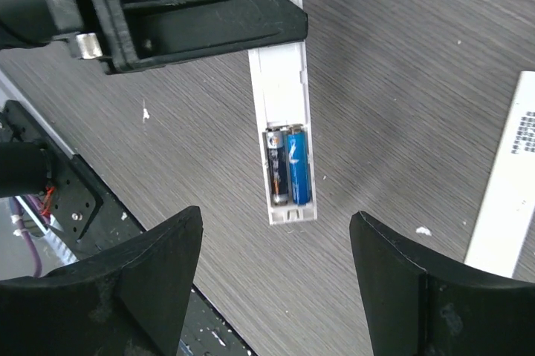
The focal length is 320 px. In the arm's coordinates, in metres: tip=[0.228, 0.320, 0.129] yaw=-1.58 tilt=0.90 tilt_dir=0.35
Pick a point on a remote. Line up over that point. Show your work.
Remote: at (280, 82)
Going straight down, the gripper lands at: (306, 204)
Offset right in the image ~ -0.006 m
Offset up in the image ~ 0.065 m
Image right, in the arm's axes = (cos(yaw), sin(yaw)) = (cos(-1.58), sin(-1.58)) = (-0.009, -1.000)
Image up, in the arm's axes = (-sin(yaw), cos(yaw)) = (1.000, -0.009)
Move = offset right * image right + offset up * image up = -0.006 * (-0.009, -1.000) + 0.065 * (1.000, -0.009) = (0.065, 0.005) m
New position = tip + move = (0.228, 0.320) + (0.065, 0.005) = (0.293, 0.325) m
Distance to move = sqrt(0.065**2 + 0.005**2) = 0.065 m
Lined up before the move (within 0.02 m)? 0.065 >= 0.02, so no
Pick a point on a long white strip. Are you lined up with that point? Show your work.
Long white strip: at (524, 167)
Going straight down, the gripper lands at: (306, 204)
Offset right in the image ~ 0.122 m
Offset up in the image ~ 0.022 m
Image right, in the arm's axes = (cos(yaw), sin(yaw)) = (cos(-1.58), sin(-1.58)) = (-0.009, -1.000)
Image up, in the arm's axes = (-sin(yaw), cos(yaw)) = (1.000, -0.009)
Move = offset right * image right + offset up * image up = 0.122 * (-0.009, -1.000) + 0.022 * (1.000, -0.009) = (0.021, -0.122) m
New position = tip + move = (0.228, 0.320) + (0.021, -0.122) = (0.249, 0.198) m
Distance to move = sqrt(0.021**2 + (-0.122)**2) = 0.124 m
Lined up (within 0.02 m)? 0.124 >= 0.02, so no
